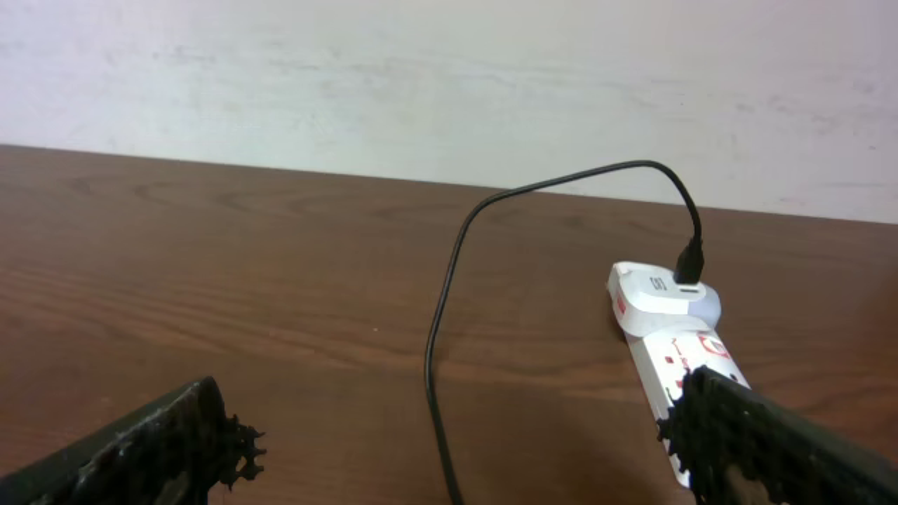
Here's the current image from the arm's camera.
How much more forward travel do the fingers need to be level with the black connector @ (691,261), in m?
0.225 metres
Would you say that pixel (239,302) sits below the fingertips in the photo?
no
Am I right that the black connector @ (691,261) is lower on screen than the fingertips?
no
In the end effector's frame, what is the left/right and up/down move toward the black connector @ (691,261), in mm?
right by 177 millimetres and down by 73 millimetres
